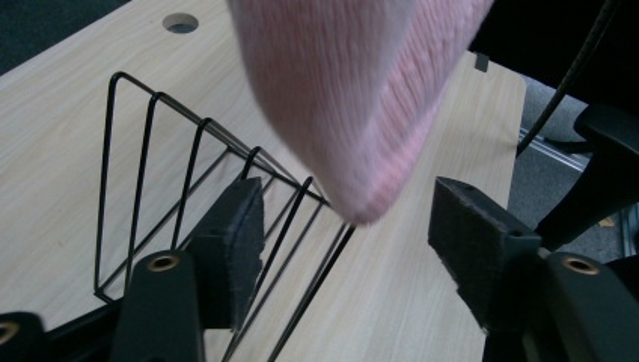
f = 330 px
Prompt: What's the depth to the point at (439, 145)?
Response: 44.4 centimeters

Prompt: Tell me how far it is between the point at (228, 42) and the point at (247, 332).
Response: 39.0 centimeters

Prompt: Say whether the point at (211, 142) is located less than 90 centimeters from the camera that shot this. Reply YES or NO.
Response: YES

